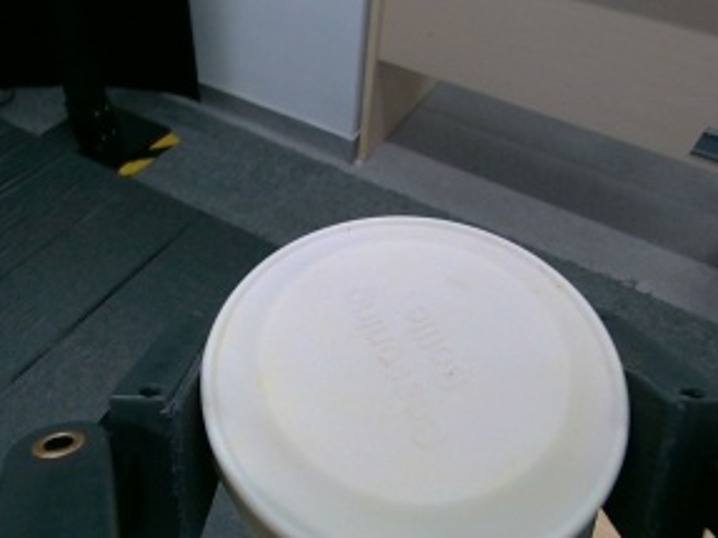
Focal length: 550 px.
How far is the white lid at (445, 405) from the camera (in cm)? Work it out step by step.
Real size ≈ 6.0 cm
Edge pixels: (203, 410), (626, 403)
Size in the image = √((626 − 203)² + (410 − 403)²) = 423 px
Distance = focal length × real size / size in the image = 550 × 6.0 / 423 = 7.8 cm
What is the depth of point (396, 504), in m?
0.07
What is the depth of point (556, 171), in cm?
181.0
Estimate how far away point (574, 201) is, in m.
1.72
